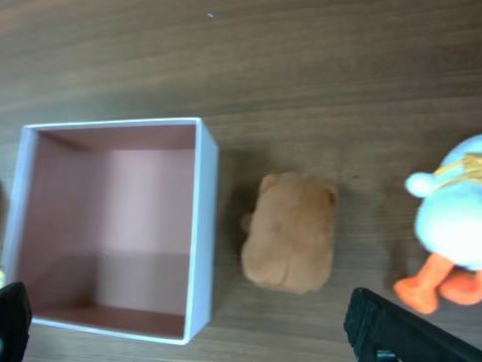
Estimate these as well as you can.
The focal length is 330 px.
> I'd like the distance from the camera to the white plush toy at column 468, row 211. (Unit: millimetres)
251 mm.
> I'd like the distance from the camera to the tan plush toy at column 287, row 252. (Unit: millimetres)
270 mm.
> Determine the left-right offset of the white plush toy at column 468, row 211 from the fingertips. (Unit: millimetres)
Right 213 mm.
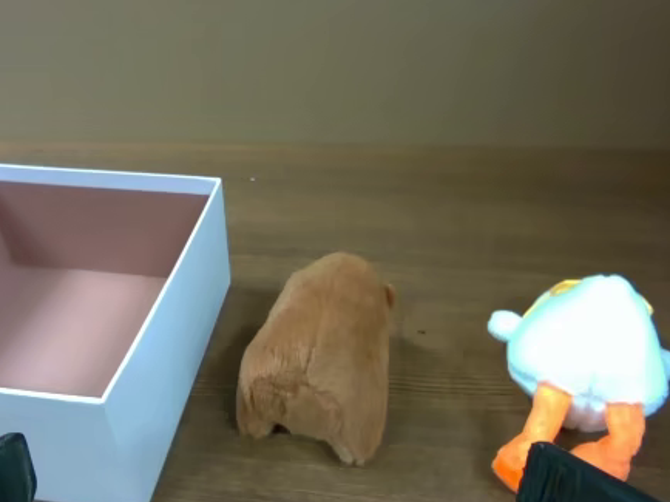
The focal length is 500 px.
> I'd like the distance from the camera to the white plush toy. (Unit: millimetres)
253 mm.
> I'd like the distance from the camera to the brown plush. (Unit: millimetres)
241 mm.
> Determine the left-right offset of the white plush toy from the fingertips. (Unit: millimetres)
Right 156 mm.
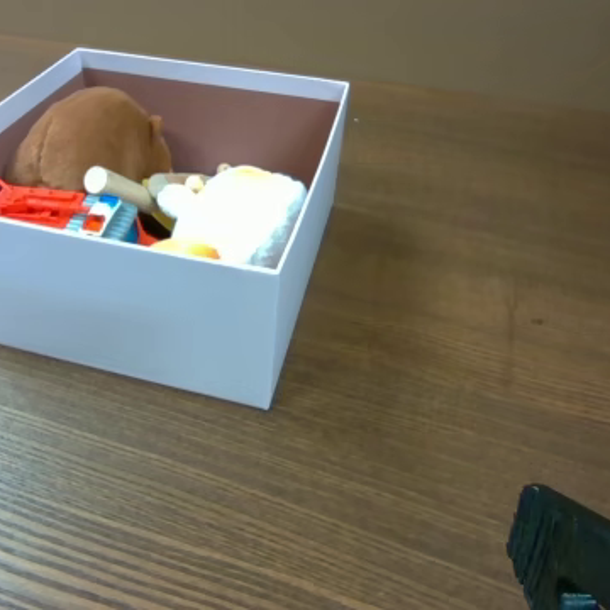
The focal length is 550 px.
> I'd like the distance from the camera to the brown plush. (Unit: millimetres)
322 mm.
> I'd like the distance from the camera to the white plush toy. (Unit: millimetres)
285 mm.
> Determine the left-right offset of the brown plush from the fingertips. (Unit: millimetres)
Left 95 mm.
